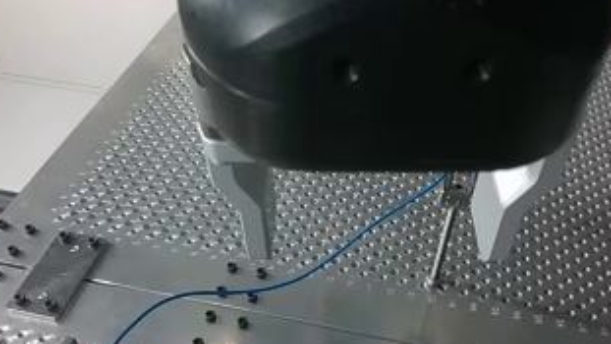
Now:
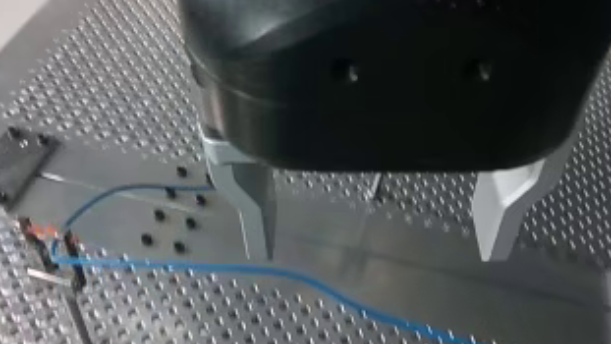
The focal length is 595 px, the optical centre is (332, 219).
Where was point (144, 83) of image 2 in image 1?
[193, 179]
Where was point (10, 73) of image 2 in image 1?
[62, 177]
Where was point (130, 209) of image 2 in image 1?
[180, 310]
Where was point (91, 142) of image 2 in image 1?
[141, 242]
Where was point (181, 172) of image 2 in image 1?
[231, 267]
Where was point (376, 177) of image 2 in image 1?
[434, 262]
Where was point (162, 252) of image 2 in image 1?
out of view
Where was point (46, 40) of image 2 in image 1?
[96, 142]
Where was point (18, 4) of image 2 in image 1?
[72, 103]
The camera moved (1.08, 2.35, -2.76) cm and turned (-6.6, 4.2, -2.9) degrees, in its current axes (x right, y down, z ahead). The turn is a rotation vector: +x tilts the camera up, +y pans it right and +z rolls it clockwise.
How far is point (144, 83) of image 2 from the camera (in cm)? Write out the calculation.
In image 1: (193, 179)
Lens distortion: small
Without the rotation = (193, 179) rotated by (6.6, -4.2, 2.9) degrees = (148, 99)
Parallax in y = 99 − 83 = 16 px
Pixels from centre = 99 − 219 = -120 px
Depth = (focal length × move down − pixels from centre × move ahead) / parallax = (595 × 2.35 − (-120) × (-2.76)) / 16 = (1398.25 − 331.2) / 16 = 1067.05 / 16 = 66.7 cm
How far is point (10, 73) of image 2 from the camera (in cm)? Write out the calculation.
In image 1: (62, 177)
Lens distortion: small
Without the rotation = (62, 177) rotated by (6.6, -4.2, 2.9) degrees = (7, 89)
Parallax in y = 89 − 73 = 16 px
Pixels from centre = 89 − 219 = -130 px
Depth = (focal length × move down − pixels from centre × move ahead) / parallax = (595 × 2.35 − (-130) × (-2.76)) / 16 = (1398.25 − 358.8) / 16 = 1039.45 / 16 = 65.0 cm
